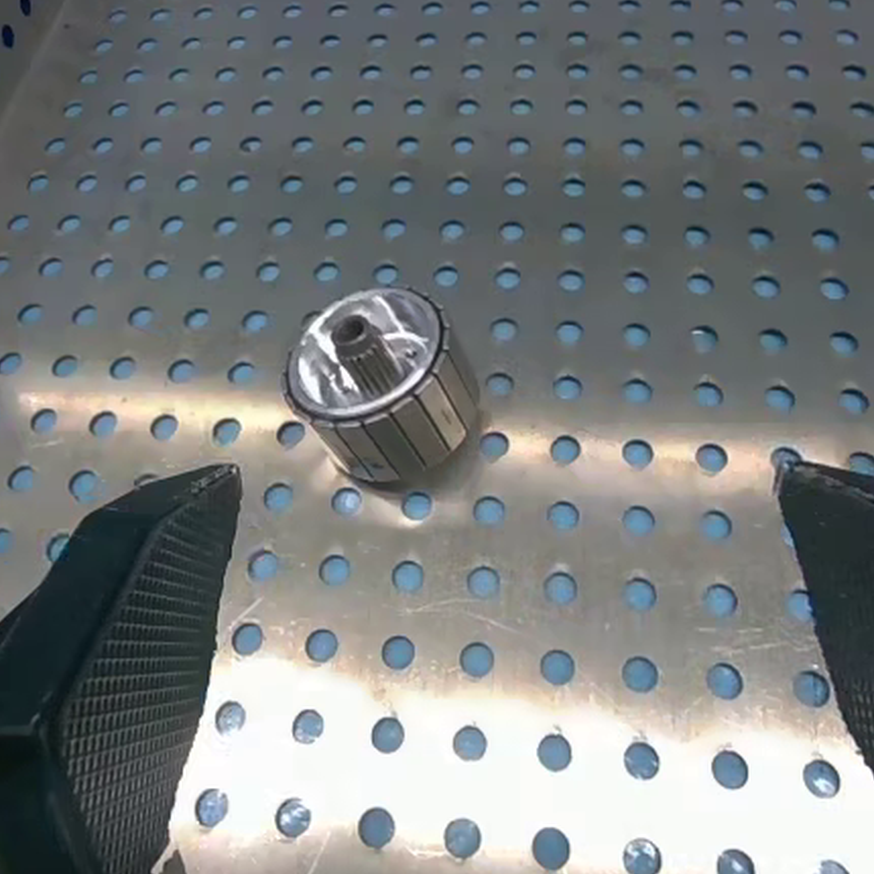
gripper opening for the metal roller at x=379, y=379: 4 centimetres
